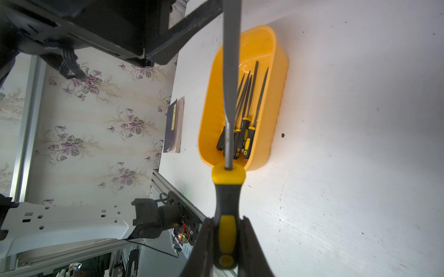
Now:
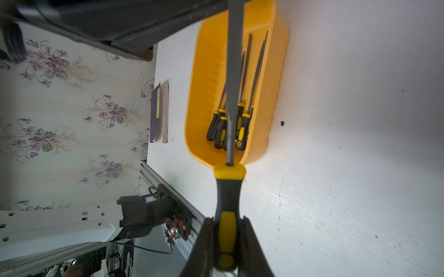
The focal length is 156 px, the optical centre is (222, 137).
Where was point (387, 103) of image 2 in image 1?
[366, 119]
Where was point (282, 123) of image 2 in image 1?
[283, 135]
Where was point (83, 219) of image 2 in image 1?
[102, 216]
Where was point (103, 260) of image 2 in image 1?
[106, 271]
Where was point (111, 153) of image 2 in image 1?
[127, 161]
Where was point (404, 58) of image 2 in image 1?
[377, 84]
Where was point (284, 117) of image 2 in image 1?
[284, 130]
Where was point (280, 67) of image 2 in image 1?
[280, 89]
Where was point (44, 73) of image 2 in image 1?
[81, 89]
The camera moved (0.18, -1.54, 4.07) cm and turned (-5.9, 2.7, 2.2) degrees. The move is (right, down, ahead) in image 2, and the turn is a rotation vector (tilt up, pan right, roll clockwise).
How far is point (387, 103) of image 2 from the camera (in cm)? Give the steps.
Match in image 1: (366, 119)
Lens distortion: small
Without the rotation = (366, 119) rotated by (5.9, -2.7, -2.2) degrees = (354, 98)
Shift in x = 354 − 387 = -33 px
Pixels from centre = 354 − 222 = 132 px
Depth = (focal length × move right − pixels from centre × move ahead) / shift = (156 × 0.18 − 132 × 4.07) / (-33) = (28.08 − 537.24) / (-33) = -509.16 / (-33) = 15.4 cm
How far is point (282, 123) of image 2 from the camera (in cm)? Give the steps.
Match in image 1: (283, 135)
Lens distortion: small
Without the rotation = (283, 135) rotated by (5.9, -2.7, -2.2) degrees = (275, 117)
Shift in x = 275 − 282 = -7 px, too small to triangulate
Depth by eye ≈ 23.1 cm
